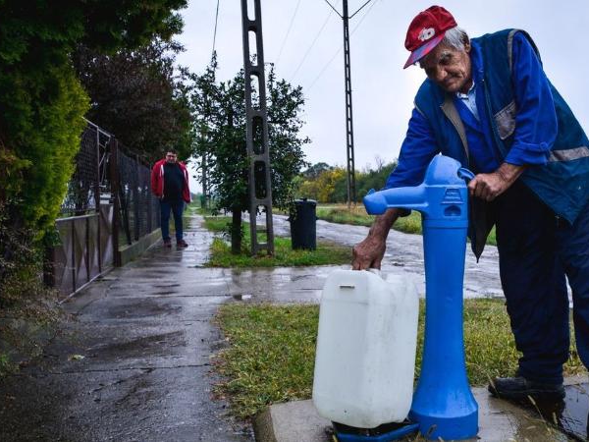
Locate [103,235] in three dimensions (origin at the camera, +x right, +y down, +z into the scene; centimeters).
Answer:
(-241, 18, 768)

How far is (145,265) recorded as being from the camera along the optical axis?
8911 millimetres

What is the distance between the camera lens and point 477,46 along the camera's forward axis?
2.52m

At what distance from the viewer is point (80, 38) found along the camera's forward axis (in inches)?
169

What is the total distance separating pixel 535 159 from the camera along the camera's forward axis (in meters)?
2.28

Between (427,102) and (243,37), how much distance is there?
22.9 feet

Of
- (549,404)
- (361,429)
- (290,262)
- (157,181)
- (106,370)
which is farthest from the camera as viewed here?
(157,181)

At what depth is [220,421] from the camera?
2724 millimetres

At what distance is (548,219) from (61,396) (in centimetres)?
250

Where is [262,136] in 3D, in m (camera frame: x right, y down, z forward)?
(-0.49, -1.32, 9.39)

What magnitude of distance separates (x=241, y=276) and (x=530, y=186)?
5.62 meters

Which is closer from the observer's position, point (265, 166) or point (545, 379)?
point (545, 379)

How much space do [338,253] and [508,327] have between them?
643 cm

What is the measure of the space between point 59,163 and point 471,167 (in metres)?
3.30

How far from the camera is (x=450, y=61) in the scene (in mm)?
2450

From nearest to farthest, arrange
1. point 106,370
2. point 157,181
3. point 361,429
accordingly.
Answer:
1. point 361,429
2. point 106,370
3. point 157,181

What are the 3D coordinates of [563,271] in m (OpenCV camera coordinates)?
(1.19, 0.22, 2.60)

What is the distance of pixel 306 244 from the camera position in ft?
35.8

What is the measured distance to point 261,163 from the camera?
9.69m

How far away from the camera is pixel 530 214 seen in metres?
2.58

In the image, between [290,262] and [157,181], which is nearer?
[290,262]

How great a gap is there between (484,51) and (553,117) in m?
0.42
